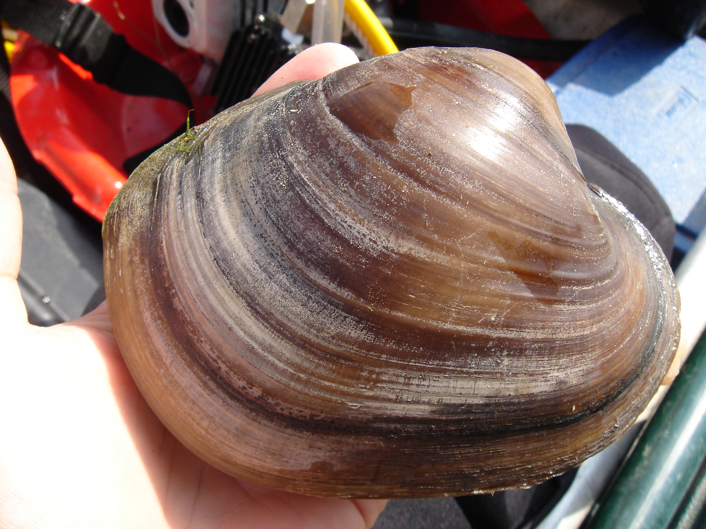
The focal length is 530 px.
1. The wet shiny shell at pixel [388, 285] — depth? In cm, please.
about 10.8 cm
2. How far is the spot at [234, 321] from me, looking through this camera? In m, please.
about 0.112 m
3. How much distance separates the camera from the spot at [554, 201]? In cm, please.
about 11.5 cm
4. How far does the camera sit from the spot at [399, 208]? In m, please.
about 0.109 m
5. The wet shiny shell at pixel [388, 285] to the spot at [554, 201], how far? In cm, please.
about 4.2 cm
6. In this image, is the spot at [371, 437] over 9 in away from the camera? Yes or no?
no
